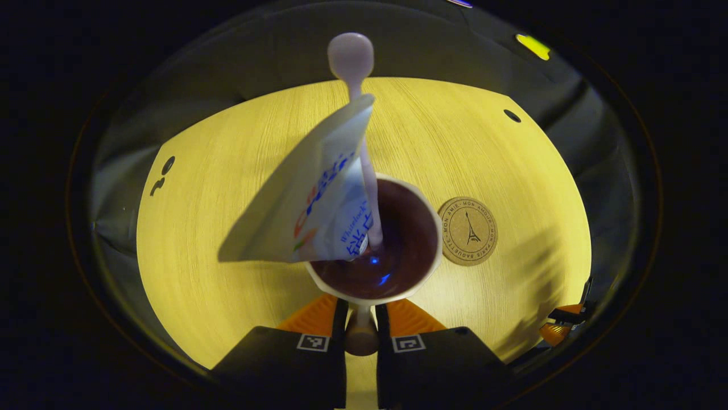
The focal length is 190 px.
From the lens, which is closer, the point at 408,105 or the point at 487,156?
the point at 487,156

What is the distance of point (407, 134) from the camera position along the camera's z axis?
0.789ft

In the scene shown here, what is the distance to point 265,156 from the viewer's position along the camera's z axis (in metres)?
0.22

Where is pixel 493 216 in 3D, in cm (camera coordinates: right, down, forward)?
(17.8, 0.8, 20.2)

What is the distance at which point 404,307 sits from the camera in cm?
10.5

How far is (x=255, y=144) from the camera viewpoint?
0.23 meters

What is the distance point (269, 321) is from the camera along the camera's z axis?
15.3 cm

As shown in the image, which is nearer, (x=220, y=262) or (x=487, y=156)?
(x=220, y=262)

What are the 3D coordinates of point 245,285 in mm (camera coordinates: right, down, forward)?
(-138, 99, 166)

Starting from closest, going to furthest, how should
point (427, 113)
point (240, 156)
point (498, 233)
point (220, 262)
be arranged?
1. point (220, 262)
2. point (498, 233)
3. point (240, 156)
4. point (427, 113)

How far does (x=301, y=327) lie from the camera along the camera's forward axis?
80mm

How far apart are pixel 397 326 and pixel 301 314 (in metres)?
0.06

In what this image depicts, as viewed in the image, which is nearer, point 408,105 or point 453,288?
point 453,288

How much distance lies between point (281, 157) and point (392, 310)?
237 millimetres

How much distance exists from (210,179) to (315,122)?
199 mm

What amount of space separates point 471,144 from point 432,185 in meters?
0.13

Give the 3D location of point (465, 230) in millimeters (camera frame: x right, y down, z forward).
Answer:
(124, 26, 195)

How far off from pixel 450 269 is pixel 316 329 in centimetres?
16.2

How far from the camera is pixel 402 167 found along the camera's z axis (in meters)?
0.22

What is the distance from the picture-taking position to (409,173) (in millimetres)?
218

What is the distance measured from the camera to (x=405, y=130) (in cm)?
24.3

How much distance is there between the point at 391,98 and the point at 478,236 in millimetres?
296

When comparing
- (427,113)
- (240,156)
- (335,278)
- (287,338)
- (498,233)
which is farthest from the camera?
(427,113)
